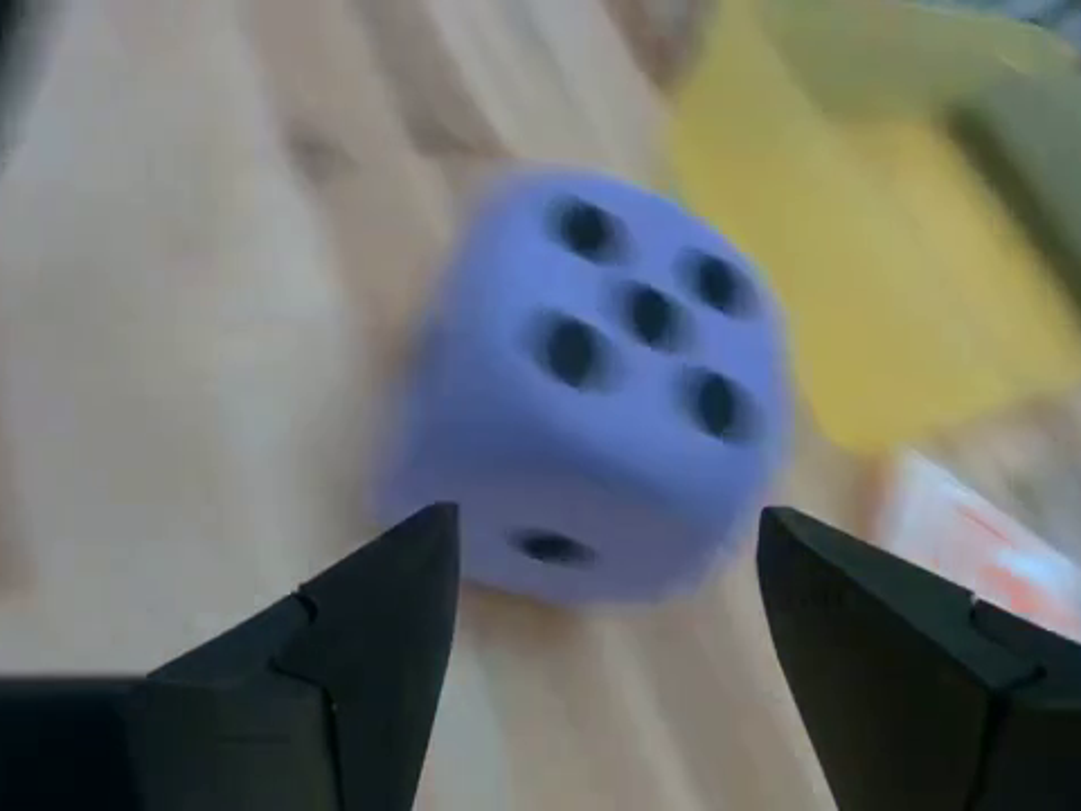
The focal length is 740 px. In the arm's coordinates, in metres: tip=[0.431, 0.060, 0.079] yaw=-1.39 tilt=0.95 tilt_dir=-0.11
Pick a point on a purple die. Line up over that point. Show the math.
Purple die: at (591, 424)
Spot straight below the gripper: (447, 658)
Error right in the image ~ 0.003 m
Error up in the image ~ 0.027 m
Image right, in the arm's axes = (cos(yaw), sin(yaw)) = (cos(-1.39), sin(-1.39)) = (0.180, -0.984)
Image up, in the arm's axes = (-sin(yaw), cos(yaw)) = (0.984, 0.180)
Move = error right * image right + error up * image up = 0.003 * (0.180, -0.984) + 0.027 * (0.984, 0.180) = (0.027, 0.002) m
New position = tip + move = (0.431, 0.060) + (0.027, 0.002) = (0.458, 0.062) m
Length of the move = sqrt(0.027**2 + 0.002**2) = 0.027 m
Lined up already (within 0.02 m)? 0.027 >= 0.02, so no
